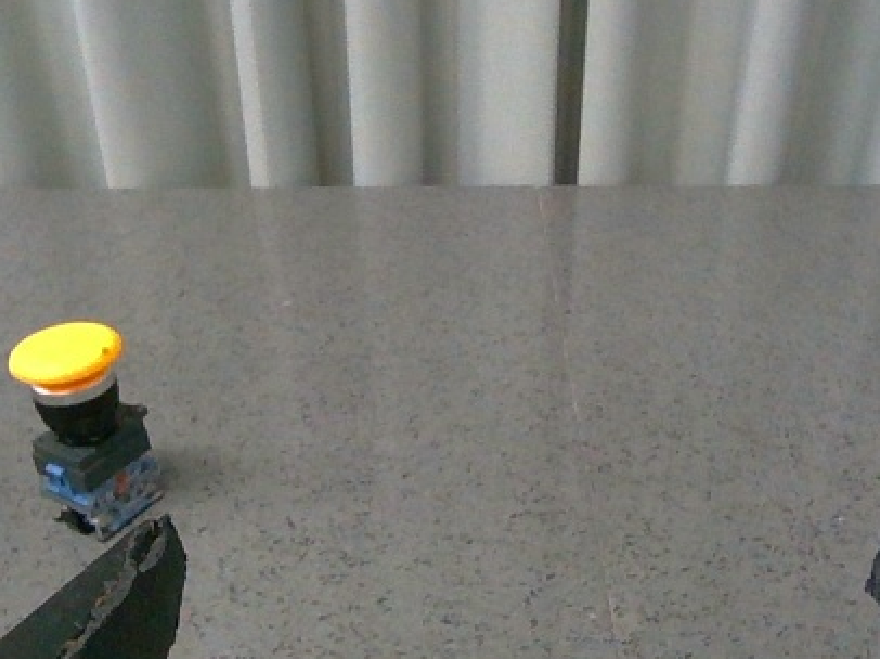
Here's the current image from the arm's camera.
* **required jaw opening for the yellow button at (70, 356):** 3.8 centimetres
